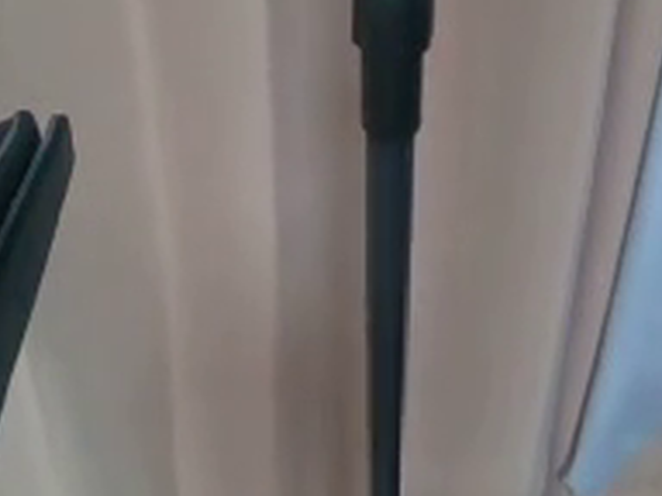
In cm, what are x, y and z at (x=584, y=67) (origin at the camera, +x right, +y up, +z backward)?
(16.0, 11.5, -69.2)

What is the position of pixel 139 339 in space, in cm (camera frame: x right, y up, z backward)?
(-15.5, -7.2, -93.2)

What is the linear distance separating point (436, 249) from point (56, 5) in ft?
1.119

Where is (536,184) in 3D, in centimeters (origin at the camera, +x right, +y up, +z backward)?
(14.3, 4.6, -77.1)

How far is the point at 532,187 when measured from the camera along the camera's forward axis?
0.775 meters

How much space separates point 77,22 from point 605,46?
0.330 meters

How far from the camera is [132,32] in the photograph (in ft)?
2.446

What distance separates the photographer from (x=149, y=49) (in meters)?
0.762

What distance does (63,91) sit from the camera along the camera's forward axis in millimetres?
730

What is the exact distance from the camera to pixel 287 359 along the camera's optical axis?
3.004 ft

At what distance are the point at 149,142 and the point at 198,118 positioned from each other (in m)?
0.049

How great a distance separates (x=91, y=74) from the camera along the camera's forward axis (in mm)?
740

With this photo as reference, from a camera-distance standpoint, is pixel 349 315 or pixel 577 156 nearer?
pixel 577 156

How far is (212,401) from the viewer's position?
1.005 m

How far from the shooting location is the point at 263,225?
0.821m

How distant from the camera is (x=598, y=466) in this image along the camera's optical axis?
3.133 ft

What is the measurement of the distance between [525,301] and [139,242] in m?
0.298

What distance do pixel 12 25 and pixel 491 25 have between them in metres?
0.296

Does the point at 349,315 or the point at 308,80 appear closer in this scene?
the point at 308,80

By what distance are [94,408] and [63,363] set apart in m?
0.075
